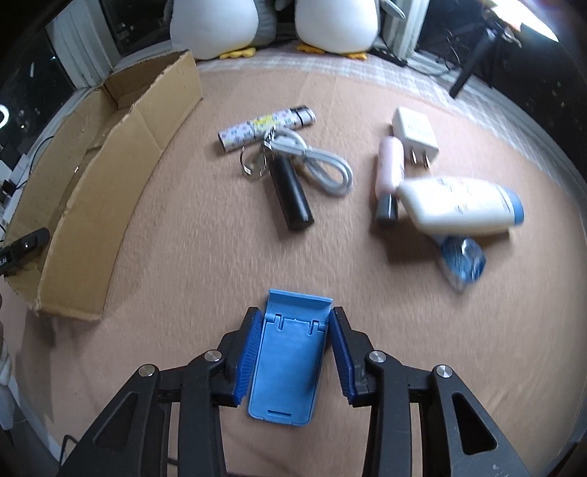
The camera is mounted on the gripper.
To pick up the short black cylinder, how wide is it across? Answer: 1.6 cm
How far from the white bottle at pixel column 443, row 206 is the white charger plug at pixel column 412, row 128? Answer: 8.5 cm
